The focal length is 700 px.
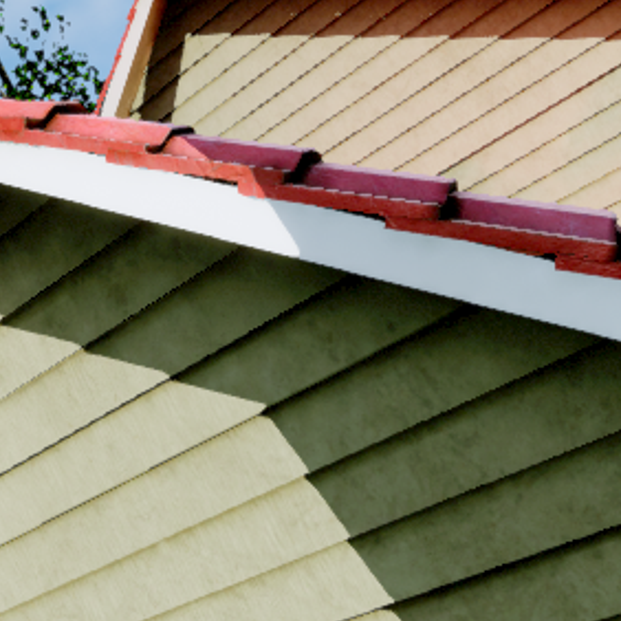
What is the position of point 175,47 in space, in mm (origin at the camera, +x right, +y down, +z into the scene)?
(-1443, -2624, 7718)

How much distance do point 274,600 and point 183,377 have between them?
2.74ft

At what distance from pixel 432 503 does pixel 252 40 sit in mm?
6303

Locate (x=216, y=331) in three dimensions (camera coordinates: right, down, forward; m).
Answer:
(-0.32, 0.08, 2.34)

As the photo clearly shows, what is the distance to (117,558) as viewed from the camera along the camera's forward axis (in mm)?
2462

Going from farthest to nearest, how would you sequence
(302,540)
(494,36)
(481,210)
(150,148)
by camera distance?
(494,36) > (302,540) > (150,148) > (481,210)

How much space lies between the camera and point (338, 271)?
224cm

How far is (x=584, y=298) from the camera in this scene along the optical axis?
1788mm

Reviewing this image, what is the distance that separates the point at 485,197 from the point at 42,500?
6.15 feet

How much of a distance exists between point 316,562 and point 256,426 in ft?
1.65

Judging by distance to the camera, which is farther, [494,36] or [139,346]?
[494,36]

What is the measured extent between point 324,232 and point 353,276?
33 cm

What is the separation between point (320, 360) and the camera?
7.40 ft

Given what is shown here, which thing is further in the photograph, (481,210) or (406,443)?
(406,443)

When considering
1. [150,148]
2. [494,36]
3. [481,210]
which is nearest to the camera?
[481,210]

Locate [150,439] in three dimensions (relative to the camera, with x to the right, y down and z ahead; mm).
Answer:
(-573, 462, 2420)

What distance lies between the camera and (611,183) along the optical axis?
265 inches

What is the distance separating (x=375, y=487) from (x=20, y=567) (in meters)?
1.48

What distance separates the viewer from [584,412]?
2.07m

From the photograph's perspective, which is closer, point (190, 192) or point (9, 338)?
point (190, 192)

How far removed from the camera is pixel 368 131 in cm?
724

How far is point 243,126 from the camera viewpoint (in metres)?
7.56

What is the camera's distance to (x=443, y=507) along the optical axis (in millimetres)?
2176
